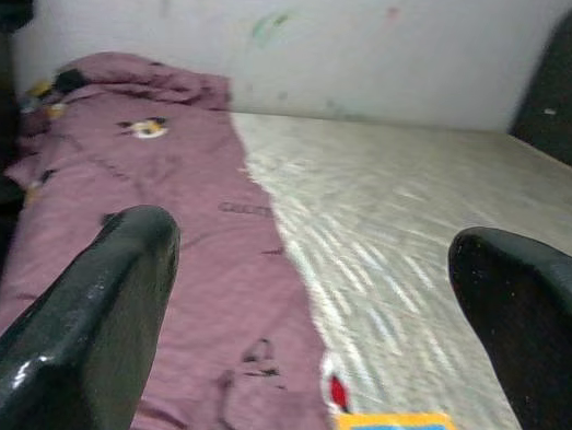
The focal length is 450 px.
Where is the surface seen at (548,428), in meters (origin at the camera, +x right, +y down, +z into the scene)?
(0.042, 0.034, 0.070)

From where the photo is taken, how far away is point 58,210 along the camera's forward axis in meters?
0.789

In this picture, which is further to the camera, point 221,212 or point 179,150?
point 179,150

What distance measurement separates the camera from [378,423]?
52.6 cm

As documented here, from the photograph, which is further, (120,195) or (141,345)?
(120,195)

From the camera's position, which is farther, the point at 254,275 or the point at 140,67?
the point at 140,67

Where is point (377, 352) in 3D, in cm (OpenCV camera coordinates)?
(13.3, 20.1, 64.7)

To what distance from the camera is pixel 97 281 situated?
0.221 feet

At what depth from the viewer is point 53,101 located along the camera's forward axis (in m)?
1.200

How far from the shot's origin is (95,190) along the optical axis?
852 mm

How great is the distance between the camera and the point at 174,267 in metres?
0.104

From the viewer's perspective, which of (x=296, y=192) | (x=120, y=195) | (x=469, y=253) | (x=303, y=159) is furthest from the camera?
(x=303, y=159)

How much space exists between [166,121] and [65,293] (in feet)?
3.859

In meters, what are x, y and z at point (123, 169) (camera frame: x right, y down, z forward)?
(-0.342, -0.096, 0.932)

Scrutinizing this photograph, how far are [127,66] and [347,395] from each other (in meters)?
1.085

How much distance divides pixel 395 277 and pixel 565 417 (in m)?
0.773

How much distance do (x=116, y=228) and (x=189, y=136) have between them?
1081 millimetres

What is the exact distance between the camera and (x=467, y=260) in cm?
9.5

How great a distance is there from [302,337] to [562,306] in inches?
22.11

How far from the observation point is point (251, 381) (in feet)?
1.531

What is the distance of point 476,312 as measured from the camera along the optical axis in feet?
0.302

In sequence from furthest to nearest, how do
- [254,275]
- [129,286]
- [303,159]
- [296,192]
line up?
1. [303,159]
2. [296,192]
3. [254,275]
4. [129,286]

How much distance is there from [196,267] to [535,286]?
67.4 cm
